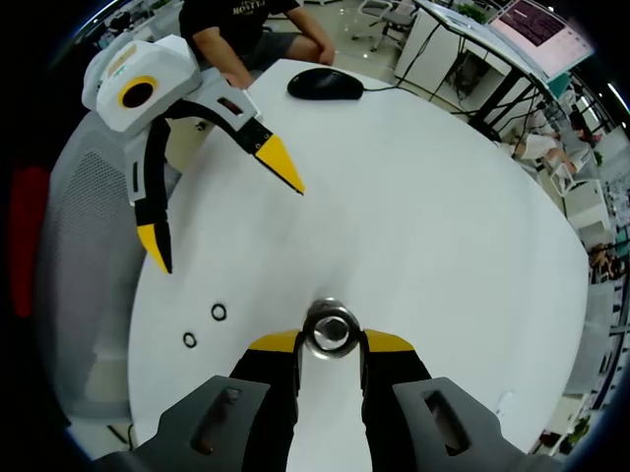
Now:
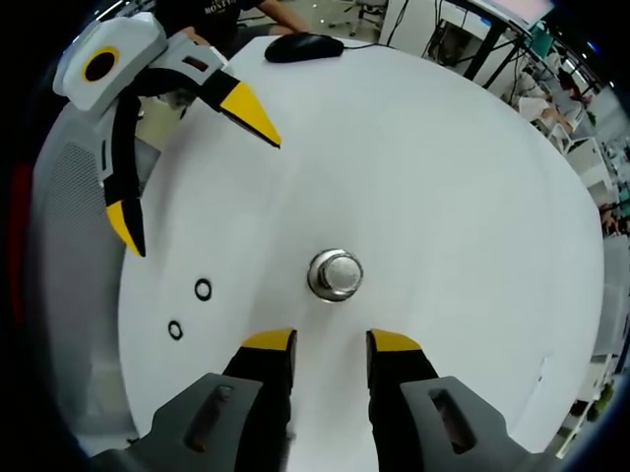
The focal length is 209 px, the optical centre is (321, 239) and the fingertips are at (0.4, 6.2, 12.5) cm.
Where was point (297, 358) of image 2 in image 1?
[303, 365]
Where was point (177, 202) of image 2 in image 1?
[197, 224]
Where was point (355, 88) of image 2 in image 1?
[369, 139]
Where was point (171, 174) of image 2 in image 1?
[192, 197]
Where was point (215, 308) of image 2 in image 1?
[227, 327]
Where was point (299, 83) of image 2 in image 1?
[319, 126]
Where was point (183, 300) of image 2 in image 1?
[199, 316]
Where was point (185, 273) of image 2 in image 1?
[203, 293]
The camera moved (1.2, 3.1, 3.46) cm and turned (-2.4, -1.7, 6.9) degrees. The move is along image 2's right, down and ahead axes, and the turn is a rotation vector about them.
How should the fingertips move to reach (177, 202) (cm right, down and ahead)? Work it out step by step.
Same point in image 1: (197, 224)
Lens distortion: too large to triangulate
Estimated depth ≈ 16.2 cm
Right of the camera ≈ -13.7 cm
Down from the camera ≈ -3.6 cm
From the fingertips = (right, down, depth) - fingertips = (-13.7, -3.6, 16.2) - (0.4, 6.2, 12.5) = (-14.1, -9.8, 3.7) cm
Between the fingers? no
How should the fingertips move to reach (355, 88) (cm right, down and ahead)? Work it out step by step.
Same point in image 1: (369, 139)
Lens distortion: too large to triangulate
Estimated depth ≈ 19.0 cm
Right of the camera ≈ 3.9 cm
Down from the camera ≈ -17.1 cm
From the fingertips = (right, down, depth) - fingertips = (3.9, -17.1, 19.0) - (0.4, 6.2, 12.5) = (3.5, -23.3, 6.5) cm
Between the fingers? no
